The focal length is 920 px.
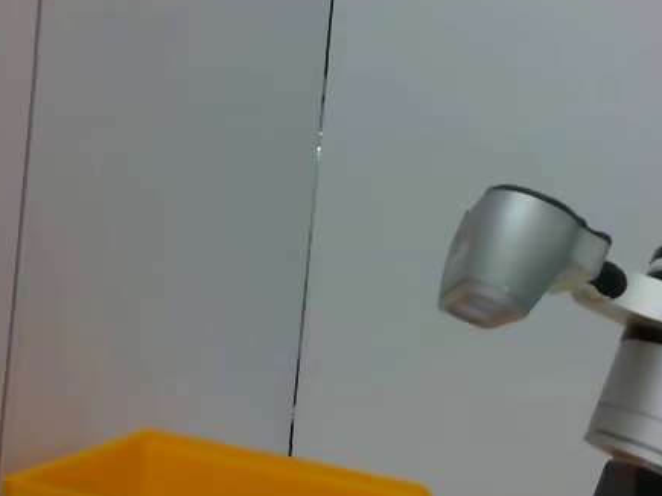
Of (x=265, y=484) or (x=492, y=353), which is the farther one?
(x=492, y=353)

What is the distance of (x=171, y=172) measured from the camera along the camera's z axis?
2.105 ft

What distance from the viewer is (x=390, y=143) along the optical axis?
33.73 inches

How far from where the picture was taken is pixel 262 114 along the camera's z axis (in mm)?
762

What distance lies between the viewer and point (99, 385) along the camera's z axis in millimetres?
588

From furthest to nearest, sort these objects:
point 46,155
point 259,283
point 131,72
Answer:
point 259,283 → point 131,72 → point 46,155

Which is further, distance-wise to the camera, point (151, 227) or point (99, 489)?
point (151, 227)

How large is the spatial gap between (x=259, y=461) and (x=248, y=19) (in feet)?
1.16

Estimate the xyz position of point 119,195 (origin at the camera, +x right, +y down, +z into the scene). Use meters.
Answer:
(-0.136, -0.034, 0.586)

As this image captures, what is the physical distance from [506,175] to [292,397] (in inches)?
11.21

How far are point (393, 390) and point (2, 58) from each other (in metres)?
0.50

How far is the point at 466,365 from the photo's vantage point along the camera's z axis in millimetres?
841

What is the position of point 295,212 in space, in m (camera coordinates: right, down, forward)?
(-0.032, -0.033, 0.845)

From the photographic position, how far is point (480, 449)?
0.84 m

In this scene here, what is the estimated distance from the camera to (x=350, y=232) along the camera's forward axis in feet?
2.85

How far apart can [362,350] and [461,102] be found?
243 mm

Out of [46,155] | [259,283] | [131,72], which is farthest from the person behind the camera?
[259,283]

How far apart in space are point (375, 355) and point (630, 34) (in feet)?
1.17

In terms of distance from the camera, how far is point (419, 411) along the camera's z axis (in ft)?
2.80

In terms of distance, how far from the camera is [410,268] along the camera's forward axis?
33.60 inches

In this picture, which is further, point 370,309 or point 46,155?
point 370,309

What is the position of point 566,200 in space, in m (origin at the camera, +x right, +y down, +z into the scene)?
(0.203, -0.042, 0.820)

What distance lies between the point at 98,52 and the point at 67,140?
0.196 ft
